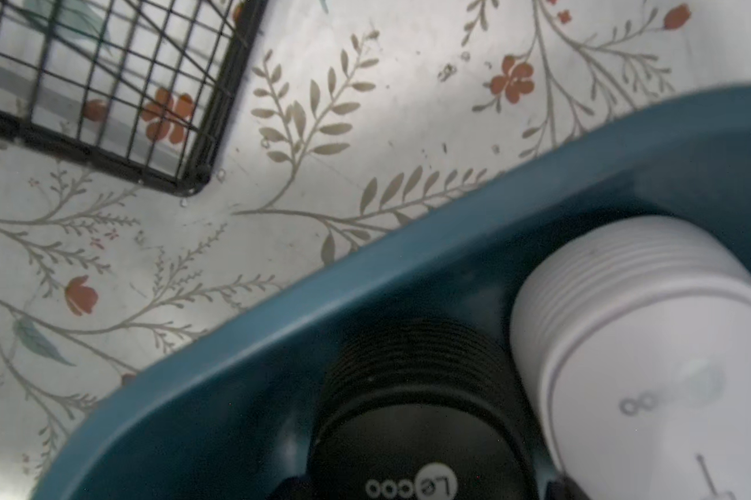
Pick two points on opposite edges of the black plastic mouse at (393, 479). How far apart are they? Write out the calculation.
True size ≈ 4.7 cm
Opposite edges: (312, 485), (533, 470)
Size in the image = √((533 − 312)² + (485 − 470)²) = 222 px
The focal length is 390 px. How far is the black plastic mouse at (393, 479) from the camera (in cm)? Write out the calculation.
Distance from the camera = focal length × true size / size in the image = 390 × 4.7 / 222 = 8.3 cm
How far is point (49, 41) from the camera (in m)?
0.116
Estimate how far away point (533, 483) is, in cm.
8.4
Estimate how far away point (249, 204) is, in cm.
12.0
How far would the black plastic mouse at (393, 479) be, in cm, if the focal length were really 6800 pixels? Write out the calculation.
Distance from the camera = focal length × true size / size in the image = 6800 × 4.7 / 222 = 144.0 cm
